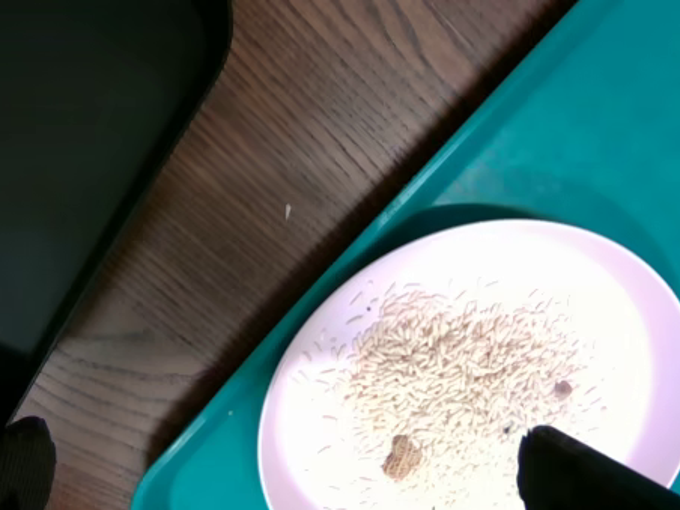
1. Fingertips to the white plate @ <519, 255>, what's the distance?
140 mm
